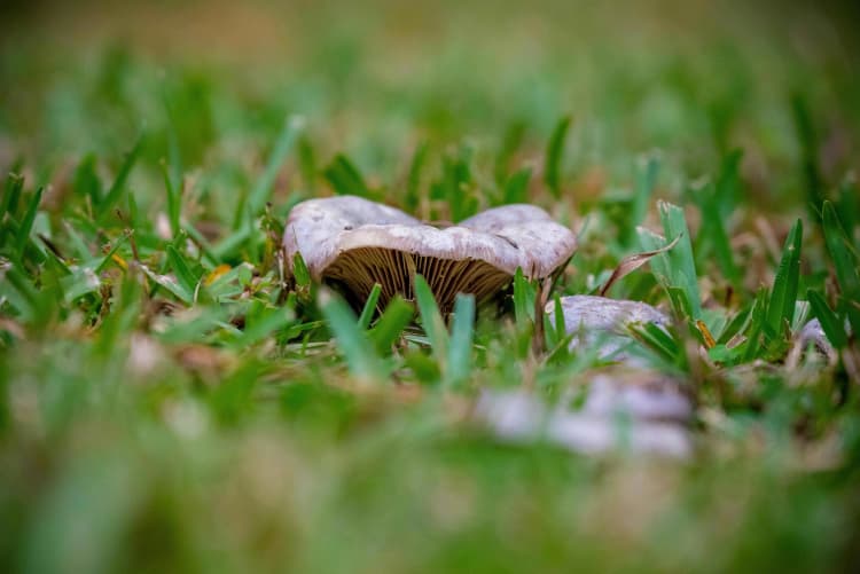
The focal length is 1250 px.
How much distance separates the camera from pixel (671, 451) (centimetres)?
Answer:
28.5
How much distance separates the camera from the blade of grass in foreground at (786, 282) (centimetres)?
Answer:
35.5
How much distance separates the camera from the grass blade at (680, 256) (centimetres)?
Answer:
37.8
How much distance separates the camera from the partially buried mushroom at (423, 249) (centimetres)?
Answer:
32.4
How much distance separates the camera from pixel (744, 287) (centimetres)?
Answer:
41.6
